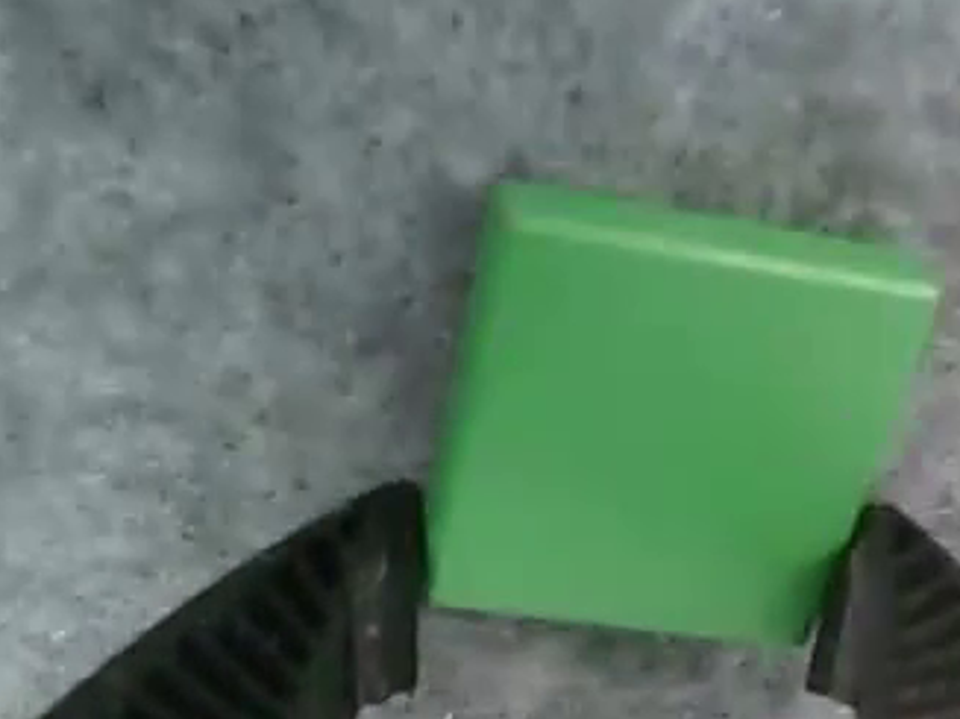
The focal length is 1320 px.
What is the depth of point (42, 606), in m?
0.119
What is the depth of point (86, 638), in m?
0.120
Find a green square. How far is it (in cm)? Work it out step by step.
Location: (682, 382)
Edges: (456, 386), (880, 467)
Apparent size = sqrt((880 - 456)^2 + (467 - 386)^2) = 432 px
True size: about 3.5 cm
Distance from the camera = focal length * true size / apparent size = 1320 * 3.5 / 432 = 10.7 cm
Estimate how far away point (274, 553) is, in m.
0.108
